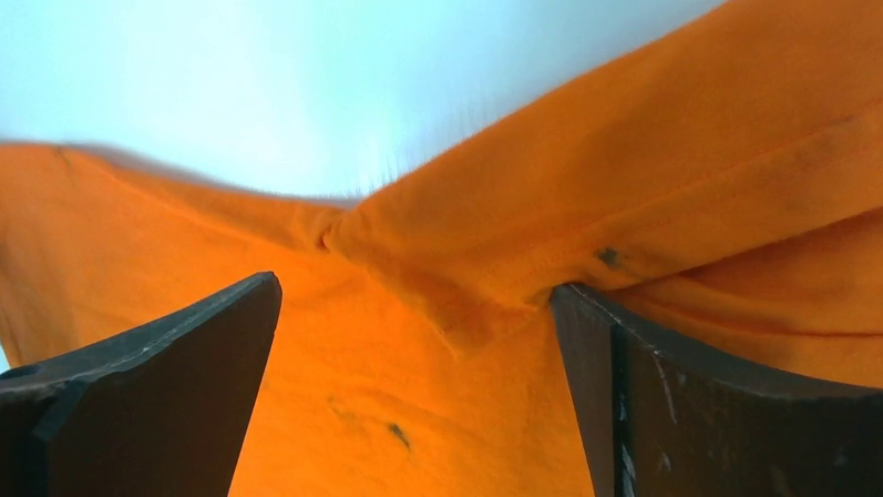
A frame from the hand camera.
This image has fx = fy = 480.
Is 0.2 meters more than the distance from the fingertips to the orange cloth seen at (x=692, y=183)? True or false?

true

